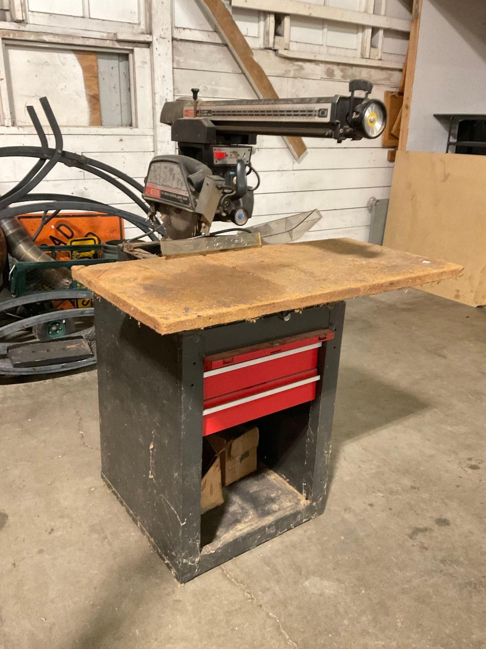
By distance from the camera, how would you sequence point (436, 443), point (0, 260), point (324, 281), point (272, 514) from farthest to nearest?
point (0, 260) → point (436, 443) → point (272, 514) → point (324, 281)

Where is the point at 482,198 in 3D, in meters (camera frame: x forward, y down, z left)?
(3.51, -0.87, -1.65)

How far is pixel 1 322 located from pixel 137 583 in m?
1.80

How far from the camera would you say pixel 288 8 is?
3.33 meters

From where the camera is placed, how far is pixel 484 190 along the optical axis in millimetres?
3490

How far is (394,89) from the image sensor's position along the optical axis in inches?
161

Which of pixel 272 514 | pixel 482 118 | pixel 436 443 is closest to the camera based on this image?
pixel 272 514

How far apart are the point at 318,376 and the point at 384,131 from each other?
11.0 feet

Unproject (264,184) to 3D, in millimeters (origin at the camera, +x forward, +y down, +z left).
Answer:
(3703, -1013, -154)

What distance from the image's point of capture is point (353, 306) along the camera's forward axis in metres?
3.64

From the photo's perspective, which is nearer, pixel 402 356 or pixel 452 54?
pixel 402 356

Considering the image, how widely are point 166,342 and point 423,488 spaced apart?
114 centimetres

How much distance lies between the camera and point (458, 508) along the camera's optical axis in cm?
171

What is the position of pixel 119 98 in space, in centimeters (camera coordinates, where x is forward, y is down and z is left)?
(313, -139, 76)

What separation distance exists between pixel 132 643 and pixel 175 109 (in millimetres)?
1574

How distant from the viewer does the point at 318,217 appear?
170 centimetres

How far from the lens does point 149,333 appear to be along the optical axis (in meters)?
1.30

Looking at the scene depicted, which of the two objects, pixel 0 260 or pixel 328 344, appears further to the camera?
pixel 0 260

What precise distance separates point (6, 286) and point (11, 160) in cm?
73

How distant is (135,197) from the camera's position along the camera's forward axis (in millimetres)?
2787

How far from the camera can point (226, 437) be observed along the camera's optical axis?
5.55 feet

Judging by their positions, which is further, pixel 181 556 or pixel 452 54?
pixel 452 54

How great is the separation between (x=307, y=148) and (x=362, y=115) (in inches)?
110
